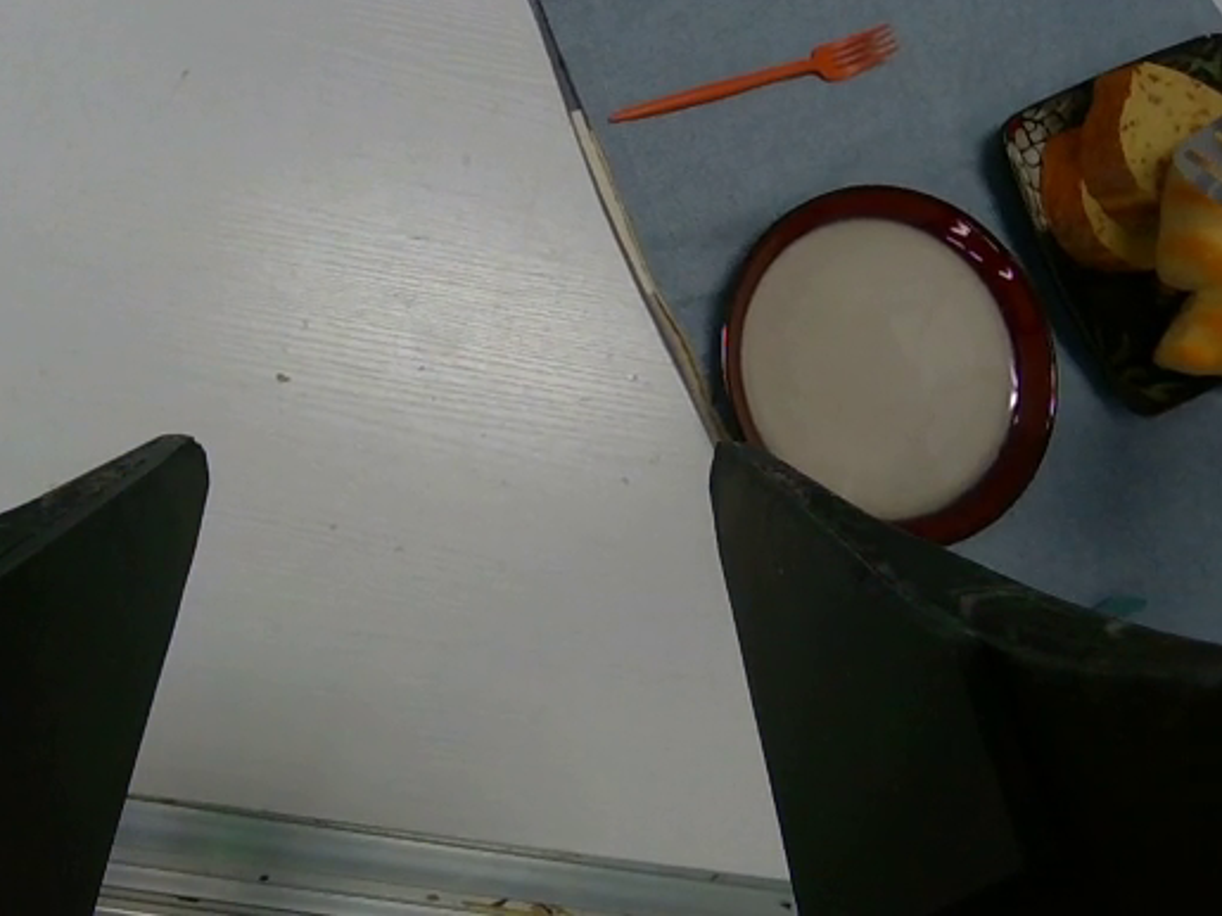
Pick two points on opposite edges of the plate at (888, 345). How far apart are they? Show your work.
Physical size ≈ 20.2 cm
Edges: (747, 264), (1048, 439)
Size in the image = √((1048 - 747)² + (439 - 264)²) = 348 px
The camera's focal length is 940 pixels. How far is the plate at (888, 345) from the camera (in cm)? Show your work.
Depth = focal length · physical size / size in the image = 940 · 20.2 / 348 = 54.6 cm
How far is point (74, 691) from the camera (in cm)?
10.6
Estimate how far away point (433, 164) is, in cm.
50.9
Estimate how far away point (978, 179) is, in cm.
55.6
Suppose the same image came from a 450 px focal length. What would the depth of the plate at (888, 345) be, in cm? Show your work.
Depth = focal length · physical size / size in the image = 450 · 20.2 / 348 = 26.1 cm
